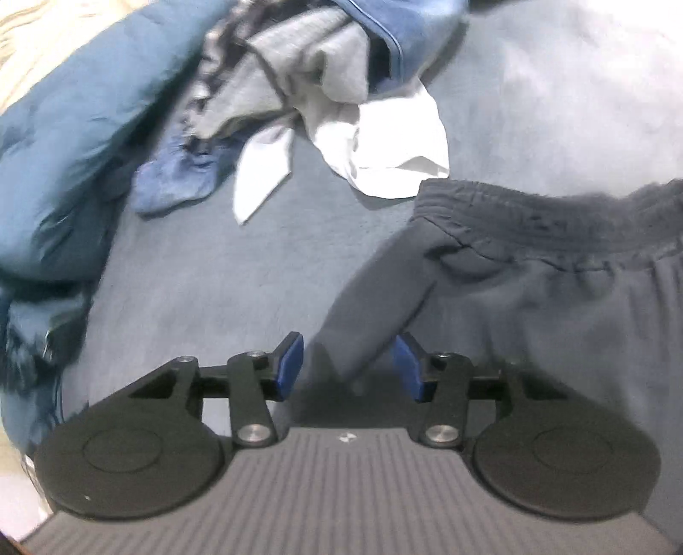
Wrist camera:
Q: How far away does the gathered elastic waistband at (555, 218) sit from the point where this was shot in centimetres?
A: About 16.9 cm
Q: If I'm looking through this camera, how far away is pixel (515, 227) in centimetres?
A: About 17.2 cm
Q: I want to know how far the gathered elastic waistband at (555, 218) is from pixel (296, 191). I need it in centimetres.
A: About 23.1 cm
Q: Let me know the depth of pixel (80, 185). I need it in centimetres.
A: About 38.0 cm
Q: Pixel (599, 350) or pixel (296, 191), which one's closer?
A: Pixel (599, 350)
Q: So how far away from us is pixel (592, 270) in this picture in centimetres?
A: About 16.2 cm
